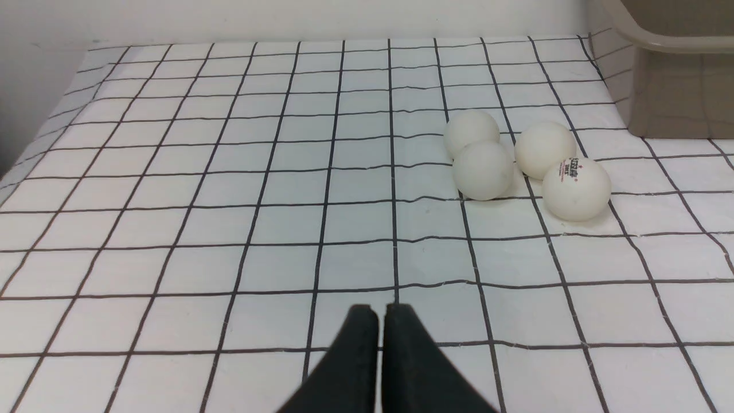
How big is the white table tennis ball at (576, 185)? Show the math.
Physical span: about 4.0 cm
Edges: (576, 158), (576, 221)
Apparent span = 221 - 158 = 63 px
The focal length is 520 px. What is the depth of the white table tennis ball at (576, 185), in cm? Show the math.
Depth = focal length * physical span / apparent span = 520 * 4.0 / 63 = 33.0 cm
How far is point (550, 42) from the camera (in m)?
0.533
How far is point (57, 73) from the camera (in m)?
0.607
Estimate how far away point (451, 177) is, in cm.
37.8
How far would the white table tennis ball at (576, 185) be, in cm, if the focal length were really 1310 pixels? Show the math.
Depth = focal length * physical span / apparent span = 1310 * 4.0 / 63 = 83.2 cm
